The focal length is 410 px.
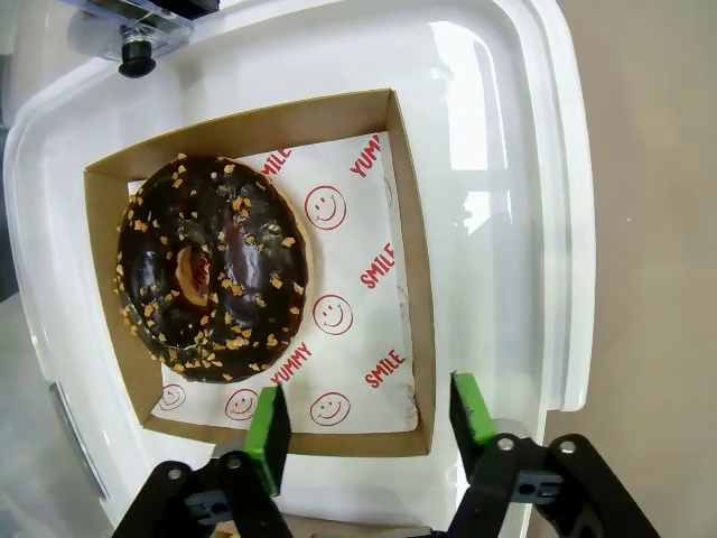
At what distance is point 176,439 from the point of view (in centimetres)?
21.3

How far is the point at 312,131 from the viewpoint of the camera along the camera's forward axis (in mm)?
146

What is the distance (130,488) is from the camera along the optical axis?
238 millimetres

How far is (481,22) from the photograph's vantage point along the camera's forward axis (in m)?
0.124

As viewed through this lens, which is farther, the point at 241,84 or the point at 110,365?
the point at 110,365

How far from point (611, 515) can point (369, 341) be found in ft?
0.392

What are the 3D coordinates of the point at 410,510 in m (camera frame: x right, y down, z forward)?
(0.028, 0.124, 0.187)

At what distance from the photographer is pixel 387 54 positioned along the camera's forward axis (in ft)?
0.459

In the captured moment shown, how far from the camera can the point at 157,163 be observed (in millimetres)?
158

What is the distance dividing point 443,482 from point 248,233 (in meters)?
0.148

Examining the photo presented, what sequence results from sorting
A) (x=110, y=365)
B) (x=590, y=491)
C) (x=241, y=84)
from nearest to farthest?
(x=590, y=491), (x=241, y=84), (x=110, y=365)

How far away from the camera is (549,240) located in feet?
0.420

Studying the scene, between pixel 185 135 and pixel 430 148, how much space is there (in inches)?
3.69

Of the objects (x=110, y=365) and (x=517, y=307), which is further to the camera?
(x=110, y=365)

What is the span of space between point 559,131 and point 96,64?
0.672 ft

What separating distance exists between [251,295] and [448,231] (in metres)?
0.077

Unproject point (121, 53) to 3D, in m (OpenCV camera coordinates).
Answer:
(-0.094, -0.088, 0.125)

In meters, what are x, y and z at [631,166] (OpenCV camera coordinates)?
(0.112, -0.044, 0.135)

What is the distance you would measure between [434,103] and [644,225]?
0.101 meters

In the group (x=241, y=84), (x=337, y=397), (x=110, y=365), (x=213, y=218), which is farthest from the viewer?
(x=110, y=365)

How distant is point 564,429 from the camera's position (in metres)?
0.165

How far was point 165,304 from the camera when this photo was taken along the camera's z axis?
0.150m

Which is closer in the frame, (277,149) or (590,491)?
(590,491)
